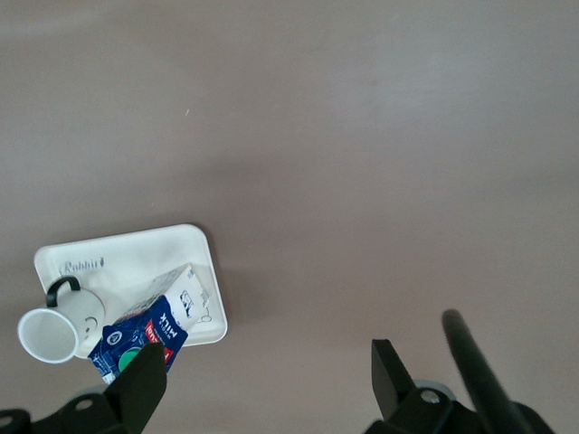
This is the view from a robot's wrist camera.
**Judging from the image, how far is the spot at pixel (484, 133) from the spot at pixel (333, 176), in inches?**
I'd say 9.1 in.

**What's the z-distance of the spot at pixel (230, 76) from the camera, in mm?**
About 512 mm from the camera.

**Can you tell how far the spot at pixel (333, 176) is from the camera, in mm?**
It's 544 mm away.

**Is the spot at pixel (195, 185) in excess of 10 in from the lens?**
Yes.

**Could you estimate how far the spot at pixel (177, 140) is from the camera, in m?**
That's 0.540 m.

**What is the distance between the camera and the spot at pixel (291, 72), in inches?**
Its depth is about 19.9 in.

